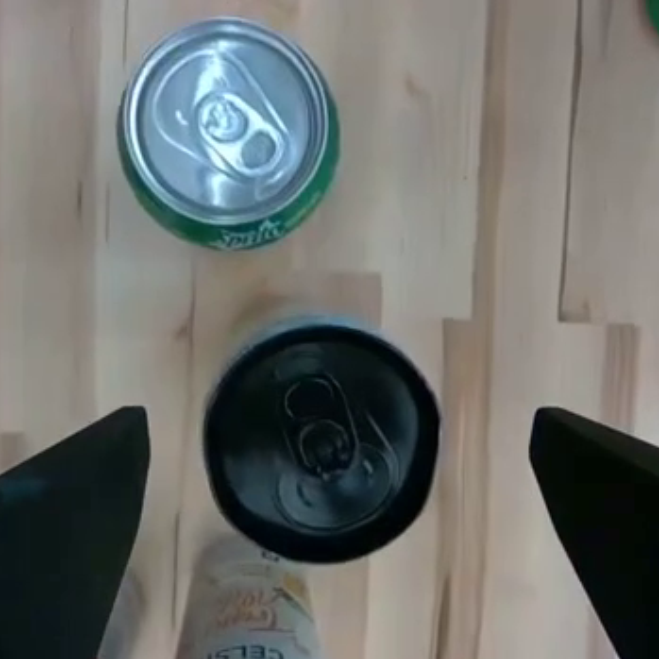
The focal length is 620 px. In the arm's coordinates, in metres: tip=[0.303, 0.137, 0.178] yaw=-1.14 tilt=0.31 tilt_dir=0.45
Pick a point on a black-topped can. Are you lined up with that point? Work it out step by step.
Black-topped can: at (321, 439)
Spot straight below the gripper: (345, 410)
Gap right in the picture ≈ -0.005 m
Gap up in the picture ≈ -0.006 m
Picture right, in the arm's axes = (cos(yaw), sin(yaw)) = (cos(-1.14), sin(-1.14)) = (0.418, -0.909)
Picture up, in the arm's axes = (-sin(yaw), cos(yaw)) = (0.909, 0.418)
Move = gap right × picture right + gap up × picture up = -0.005 × (0.418, -0.909) + (-0.006) × (0.909, 0.418) = (-0.008, 0.002) m
Target = tip + move = (0.303, 0.137) + (-0.008, 0.002) = (0.295, 0.139) m
Distance to move = √((-0.008)² + 0.002²) = 0.008 m
Lined up (within 0.02 m)? 0.008 < 0.02, so yes
